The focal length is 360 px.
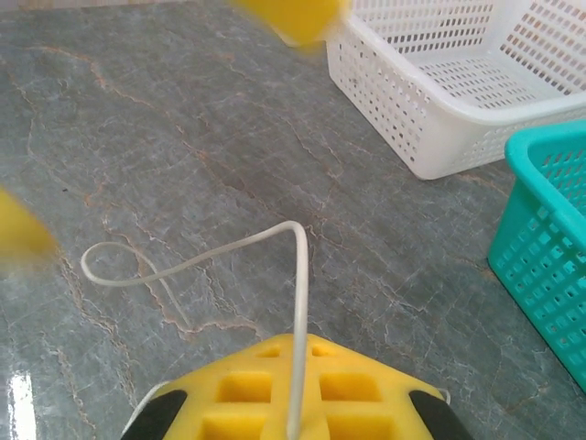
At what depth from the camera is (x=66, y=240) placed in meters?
0.259

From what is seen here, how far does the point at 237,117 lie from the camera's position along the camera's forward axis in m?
0.370

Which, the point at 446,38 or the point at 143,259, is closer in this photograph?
the point at 143,259

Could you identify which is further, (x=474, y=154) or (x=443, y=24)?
(x=443, y=24)

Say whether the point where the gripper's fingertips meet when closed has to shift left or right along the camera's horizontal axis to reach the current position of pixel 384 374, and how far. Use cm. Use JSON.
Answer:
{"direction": "right", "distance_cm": 1.7}

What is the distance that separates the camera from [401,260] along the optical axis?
11.19 inches

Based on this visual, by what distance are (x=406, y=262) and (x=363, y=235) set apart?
0.040 m

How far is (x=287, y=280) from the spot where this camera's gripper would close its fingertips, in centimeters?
16.8

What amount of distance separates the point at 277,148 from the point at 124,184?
141 mm

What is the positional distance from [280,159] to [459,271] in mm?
183

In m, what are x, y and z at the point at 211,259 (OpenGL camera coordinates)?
(-0.063, -0.032, -0.264)

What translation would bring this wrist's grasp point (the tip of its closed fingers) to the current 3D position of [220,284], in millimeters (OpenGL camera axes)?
(-54, -12, -159)

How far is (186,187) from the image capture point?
30.4 centimetres

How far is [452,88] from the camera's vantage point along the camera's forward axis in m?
0.449

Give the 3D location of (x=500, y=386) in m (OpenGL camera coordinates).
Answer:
(0.133, -0.111, -0.232)

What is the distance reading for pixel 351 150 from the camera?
14.15 inches

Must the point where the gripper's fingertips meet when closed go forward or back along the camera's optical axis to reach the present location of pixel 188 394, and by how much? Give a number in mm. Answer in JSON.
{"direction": "back", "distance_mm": 30}

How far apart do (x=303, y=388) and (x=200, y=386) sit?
0.75 inches

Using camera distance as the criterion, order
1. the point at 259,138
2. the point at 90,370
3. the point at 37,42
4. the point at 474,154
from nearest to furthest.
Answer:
the point at 90,370
the point at 474,154
the point at 259,138
the point at 37,42

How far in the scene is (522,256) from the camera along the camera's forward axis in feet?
0.795

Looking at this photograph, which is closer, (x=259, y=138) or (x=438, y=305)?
(x=438, y=305)

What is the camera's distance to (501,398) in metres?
0.227

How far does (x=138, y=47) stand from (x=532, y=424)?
1.715ft

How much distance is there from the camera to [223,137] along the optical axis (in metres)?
0.349

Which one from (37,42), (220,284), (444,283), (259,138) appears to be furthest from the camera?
(37,42)

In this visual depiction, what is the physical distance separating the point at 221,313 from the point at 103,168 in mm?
171

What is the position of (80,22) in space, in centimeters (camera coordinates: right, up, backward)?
(-27.7, 24.8, -45.2)
